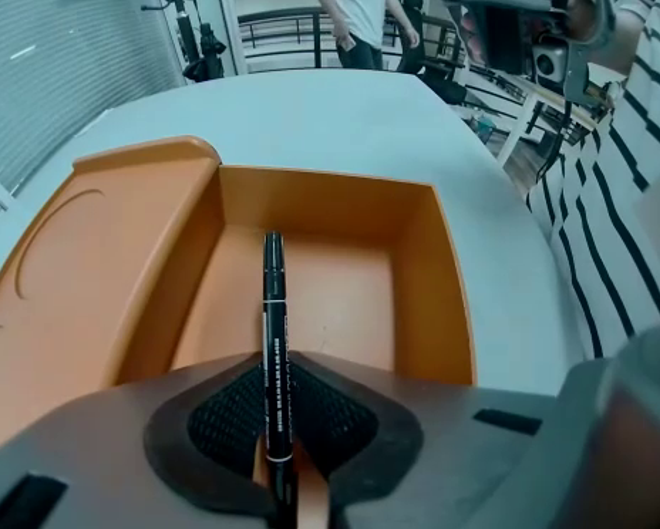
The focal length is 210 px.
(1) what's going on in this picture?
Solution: a gripper is holding a black pen over an open orange box on a white table, with people standing around in the background.
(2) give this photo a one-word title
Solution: gripping
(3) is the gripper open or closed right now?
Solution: closed around an object
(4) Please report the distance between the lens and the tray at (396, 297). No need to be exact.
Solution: 14cm.
